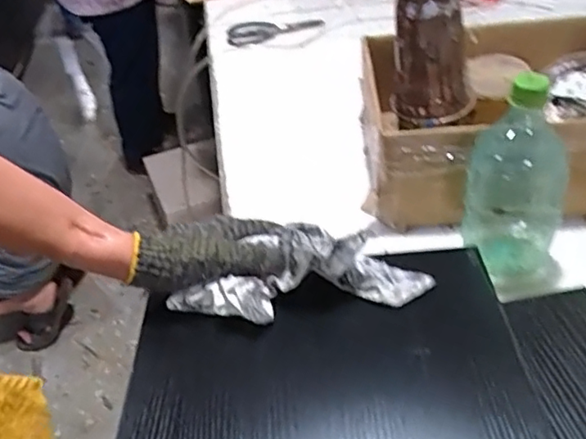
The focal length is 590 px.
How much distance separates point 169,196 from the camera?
2.121 metres

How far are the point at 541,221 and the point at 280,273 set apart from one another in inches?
10.90

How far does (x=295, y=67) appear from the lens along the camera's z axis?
1.120m

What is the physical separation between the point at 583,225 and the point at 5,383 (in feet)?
2.031

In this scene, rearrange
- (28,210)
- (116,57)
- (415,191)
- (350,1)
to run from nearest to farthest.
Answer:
(28,210)
(415,191)
(350,1)
(116,57)

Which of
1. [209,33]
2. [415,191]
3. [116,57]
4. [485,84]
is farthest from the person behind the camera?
[116,57]

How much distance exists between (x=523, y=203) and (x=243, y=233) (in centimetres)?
25.7

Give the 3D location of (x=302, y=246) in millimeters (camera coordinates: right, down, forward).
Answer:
(8, 23, 514)

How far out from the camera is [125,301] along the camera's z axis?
1946 mm

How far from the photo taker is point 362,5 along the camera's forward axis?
1.351 m

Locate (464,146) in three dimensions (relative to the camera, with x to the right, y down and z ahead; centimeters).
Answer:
(18.1, -7.7, 62.7)

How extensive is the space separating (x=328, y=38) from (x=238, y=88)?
0.872ft

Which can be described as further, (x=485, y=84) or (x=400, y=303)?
(x=485, y=84)

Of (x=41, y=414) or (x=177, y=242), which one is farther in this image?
(x=177, y=242)

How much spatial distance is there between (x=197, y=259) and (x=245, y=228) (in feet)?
0.216

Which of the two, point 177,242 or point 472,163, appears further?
point 472,163

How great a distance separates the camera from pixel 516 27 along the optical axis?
80.3cm

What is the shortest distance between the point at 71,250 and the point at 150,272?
68mm

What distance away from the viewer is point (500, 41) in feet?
2.758

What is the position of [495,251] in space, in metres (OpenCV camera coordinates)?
(0.226, 0.035, 0.669)

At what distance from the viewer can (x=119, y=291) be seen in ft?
6.481

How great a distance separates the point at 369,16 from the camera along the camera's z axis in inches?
49.98

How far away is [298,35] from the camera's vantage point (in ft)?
4.032
